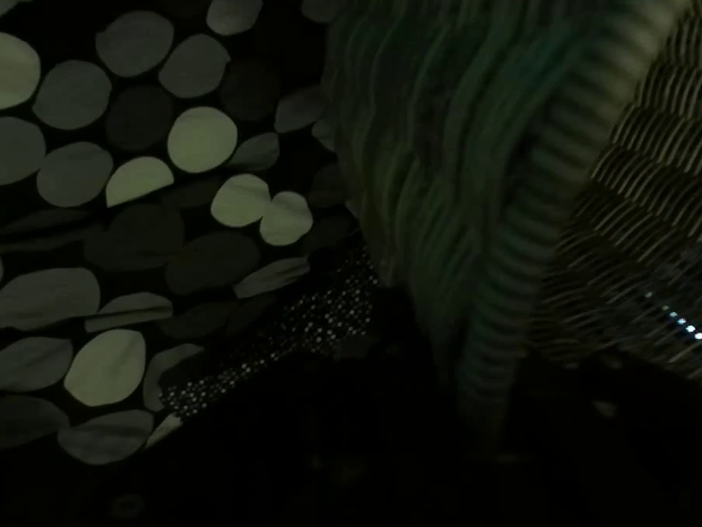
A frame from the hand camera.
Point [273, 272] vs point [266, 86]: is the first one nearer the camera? No.
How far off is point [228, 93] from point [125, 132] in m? 0.084
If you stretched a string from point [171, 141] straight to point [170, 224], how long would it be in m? 0.083
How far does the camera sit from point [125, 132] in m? 0.413
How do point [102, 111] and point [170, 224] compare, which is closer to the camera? point [102, 111]
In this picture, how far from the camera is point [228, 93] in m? 0.436
